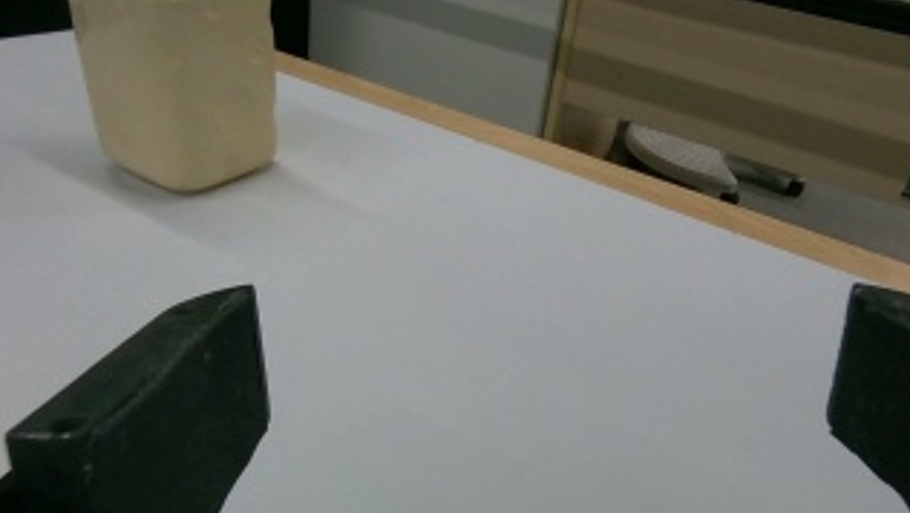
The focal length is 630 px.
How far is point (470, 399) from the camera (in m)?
0.254
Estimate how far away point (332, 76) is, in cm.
63.4
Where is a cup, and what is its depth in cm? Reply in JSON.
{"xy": [171, 18], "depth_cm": 30.2}
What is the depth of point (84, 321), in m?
0.260
